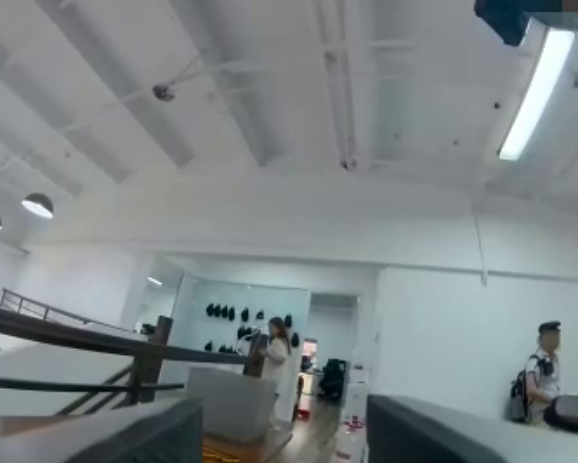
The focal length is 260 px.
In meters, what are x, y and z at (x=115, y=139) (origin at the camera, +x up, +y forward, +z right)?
(1.527, 3.647, -2.715)

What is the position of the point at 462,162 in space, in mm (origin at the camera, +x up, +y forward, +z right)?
(881, 2797, 2060)

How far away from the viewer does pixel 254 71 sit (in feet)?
8.31

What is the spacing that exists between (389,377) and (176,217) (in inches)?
134.04

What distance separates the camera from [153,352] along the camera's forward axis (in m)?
1.15

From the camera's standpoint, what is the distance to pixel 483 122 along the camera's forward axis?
2.27m

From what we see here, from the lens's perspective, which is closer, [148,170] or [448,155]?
[448,155]

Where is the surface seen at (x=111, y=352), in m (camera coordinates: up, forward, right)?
(-0.509, 0.925, -0.778)

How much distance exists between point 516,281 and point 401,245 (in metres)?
1.31

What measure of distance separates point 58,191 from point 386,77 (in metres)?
6.34

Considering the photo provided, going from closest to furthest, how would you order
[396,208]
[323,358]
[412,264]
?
[412,264] < [396,208] < [323,358]

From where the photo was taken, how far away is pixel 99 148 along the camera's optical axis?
3.84 m

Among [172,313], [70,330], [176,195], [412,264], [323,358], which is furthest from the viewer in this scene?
[323,358]

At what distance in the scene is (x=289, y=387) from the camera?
12.898 ft

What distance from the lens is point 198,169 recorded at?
3.94 metres

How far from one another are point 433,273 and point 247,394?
2297 millimetres

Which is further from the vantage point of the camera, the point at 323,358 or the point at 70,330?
the point at 323,358

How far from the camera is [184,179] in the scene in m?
3.98

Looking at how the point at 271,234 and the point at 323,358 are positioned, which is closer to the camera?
the point at 271,234

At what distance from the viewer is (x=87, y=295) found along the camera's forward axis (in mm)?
3760

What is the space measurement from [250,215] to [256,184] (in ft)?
1.62

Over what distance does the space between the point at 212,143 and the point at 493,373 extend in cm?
434.1

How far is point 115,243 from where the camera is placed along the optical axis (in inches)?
149.88
